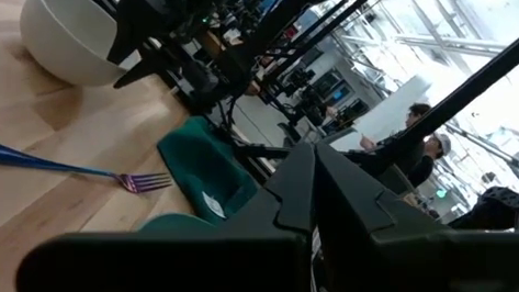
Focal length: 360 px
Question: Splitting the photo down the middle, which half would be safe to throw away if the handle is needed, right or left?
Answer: right

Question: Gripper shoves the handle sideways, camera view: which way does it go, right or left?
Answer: left

